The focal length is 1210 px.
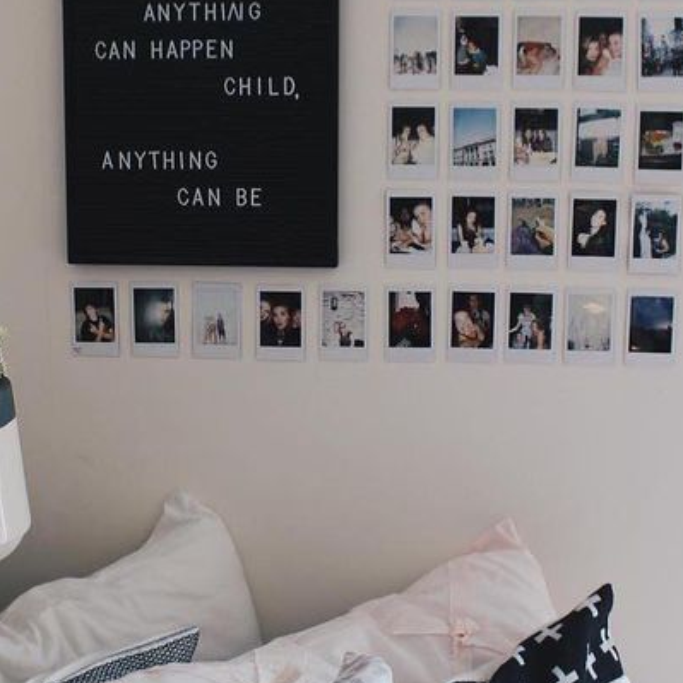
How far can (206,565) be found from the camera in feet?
5.30

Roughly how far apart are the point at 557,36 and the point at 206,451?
2.39 feet

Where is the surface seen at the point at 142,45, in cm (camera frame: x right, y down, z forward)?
(-26, -39, 158)

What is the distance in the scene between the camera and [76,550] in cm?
171

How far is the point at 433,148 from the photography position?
160 centimetres

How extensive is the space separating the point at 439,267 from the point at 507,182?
144 millimetres

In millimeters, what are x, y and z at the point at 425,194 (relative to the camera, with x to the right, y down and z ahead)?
(111, -196, 1612)

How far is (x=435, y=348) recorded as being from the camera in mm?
1650

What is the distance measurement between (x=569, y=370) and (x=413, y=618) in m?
0.39

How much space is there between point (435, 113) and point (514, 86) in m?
0.11

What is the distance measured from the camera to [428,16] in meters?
1.58

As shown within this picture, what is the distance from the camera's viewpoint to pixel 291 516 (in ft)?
5.55

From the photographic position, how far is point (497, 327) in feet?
5.39

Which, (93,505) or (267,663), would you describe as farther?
(93,505)

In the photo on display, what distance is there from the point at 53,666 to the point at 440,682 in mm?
471

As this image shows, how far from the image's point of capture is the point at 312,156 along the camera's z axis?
5.22 ft

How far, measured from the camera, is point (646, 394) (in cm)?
166

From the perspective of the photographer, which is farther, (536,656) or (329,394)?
(329,394)

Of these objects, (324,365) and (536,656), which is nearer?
(536,656)

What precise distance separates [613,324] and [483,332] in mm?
170

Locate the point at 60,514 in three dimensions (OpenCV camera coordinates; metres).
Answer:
(-0.40, 0.25, 1.71)
